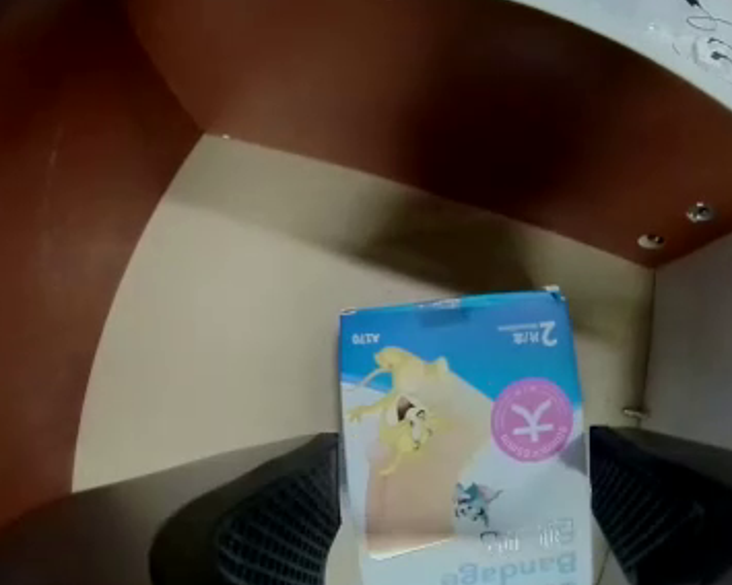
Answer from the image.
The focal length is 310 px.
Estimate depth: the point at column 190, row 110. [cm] 15.5 centimetres.
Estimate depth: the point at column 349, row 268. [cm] 14.4 centimetres.
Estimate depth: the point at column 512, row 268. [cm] 13.4 centimetres.
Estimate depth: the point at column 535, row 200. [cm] 11.9 centimetres.
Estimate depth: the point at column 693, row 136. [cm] 5.2 centimetres.
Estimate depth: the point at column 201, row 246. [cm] 15.8 centimetres.
